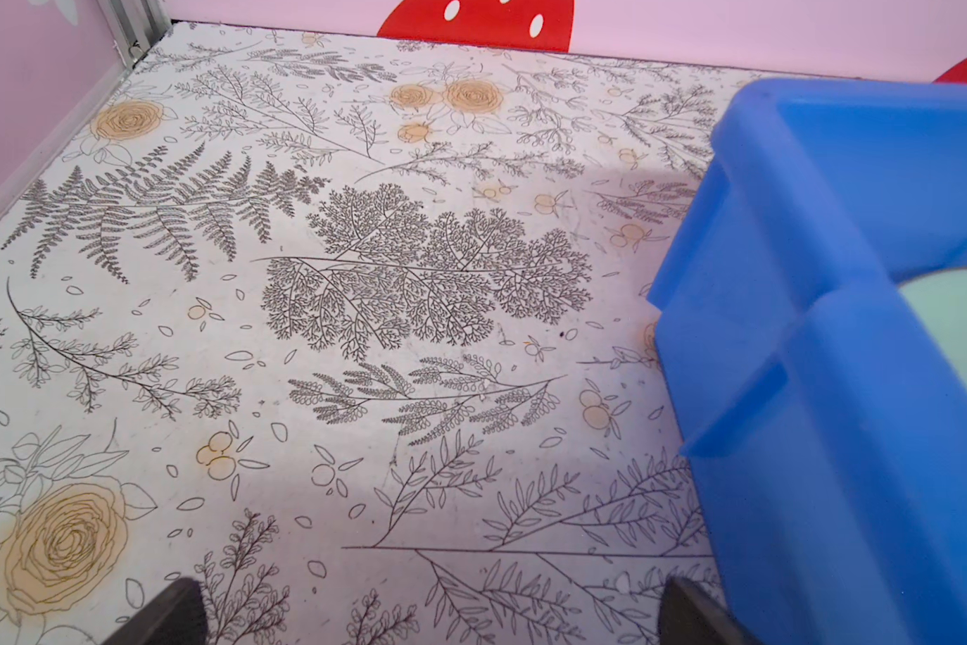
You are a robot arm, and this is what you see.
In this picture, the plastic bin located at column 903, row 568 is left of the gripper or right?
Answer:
Right.
